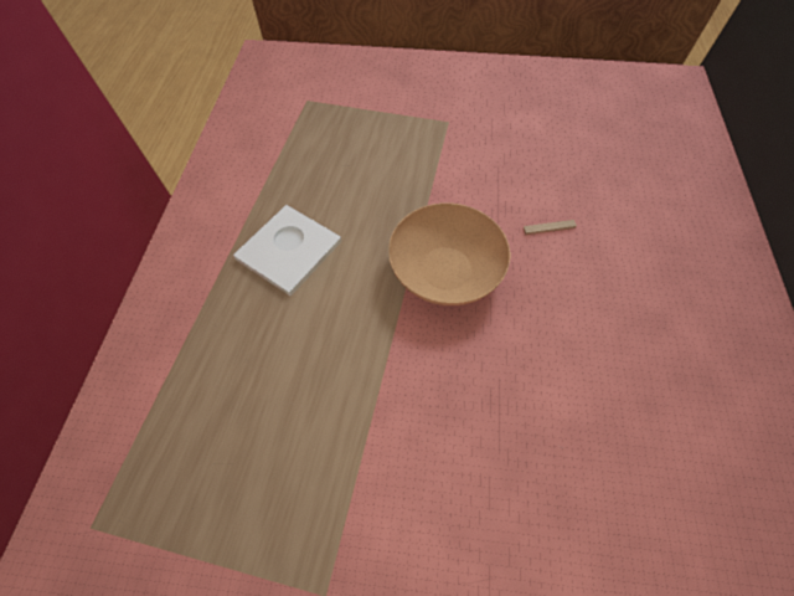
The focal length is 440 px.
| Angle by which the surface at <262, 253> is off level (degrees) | 0 |
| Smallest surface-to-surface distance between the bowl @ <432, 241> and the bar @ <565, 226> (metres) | 0.053 |
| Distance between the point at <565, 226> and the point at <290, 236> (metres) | 0.333 |
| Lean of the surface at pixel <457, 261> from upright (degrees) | 90 |
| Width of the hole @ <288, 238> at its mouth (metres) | 0.037 |
